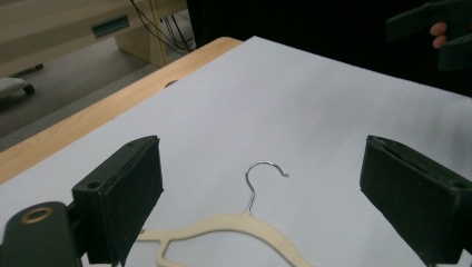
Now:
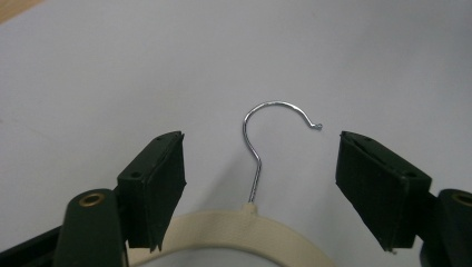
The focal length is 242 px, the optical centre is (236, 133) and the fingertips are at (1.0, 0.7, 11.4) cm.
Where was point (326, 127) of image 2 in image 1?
[291, 175]
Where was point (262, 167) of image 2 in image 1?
[255, 194]
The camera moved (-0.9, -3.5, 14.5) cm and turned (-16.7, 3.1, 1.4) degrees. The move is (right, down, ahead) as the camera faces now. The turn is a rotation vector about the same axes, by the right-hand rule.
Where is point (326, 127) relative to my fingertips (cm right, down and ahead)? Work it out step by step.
In image 1: (291, 175)
Lens distortion: small
Without the rotation = (291, 175) rotated by (16.7, -3.1, -1.4) degrees = (277, 103)
Parallax in x = 277 - 326 = -49 px
Pixels from centre = 277 - 236 = 41 px
Depth = (focal length · move right - pixels from centre · move ahead) / parallax = (242 · (-0.9) - 41 · 14.5) / (-49) = (-217.8 - 594.5) / (-49) = -812.3 / (-49) = 16.6 cm
Right of the camera = (x - centre x) · depth / focal length = (326 - 236) · 16.6 / 242 = 6.2 cm
Down from the camera = (y - centre y) · depth / focal length = (127 - 133) · 16.6 / 242 = -0.4 cm
Offset = (right, down, depth) - fingertips = (6.2, -0.4, 16.6) - (1.0, 0.7, 11.4) = (5.2, -1.1, 5.2) cm
Would the fingertips close on that exact spot? no
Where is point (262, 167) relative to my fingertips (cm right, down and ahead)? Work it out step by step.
In image 1: (255, 194)
Lens distortion: small
Without the rotation = (255, 194) rotated by (16.7, -3.1, -1.4) degrees = (242, 122)
Parallax in y = 122 - 167 = -45 px
Pixels from centre = 122 - 133 = -11 px
Depth = (focal length · move down - pixels from centre · move ahead) / parallax = (242 · (-3.5) - (-11) · 14.5) / (-45) = (-847 - (-159.5)) / (-45) = -687.5 / (-45) = 15.3 cm
Right of the camera = (x - centre x) · depth / focal length = (262 - 236) · 15.3 / 242 = 1.6 cm
Down from the camera = (y - centre y) · depth / focal length = (167 - 133) · 15.3 / 242 = 2.1 cm
Offset = (right, down, depth) - fingertips = (1.6, 2.1, 15.3) - (1.0, 0.7, 11.4) = (0.6, 1.4, 3.9) cm
Would the fingertips close on that exact spot? no
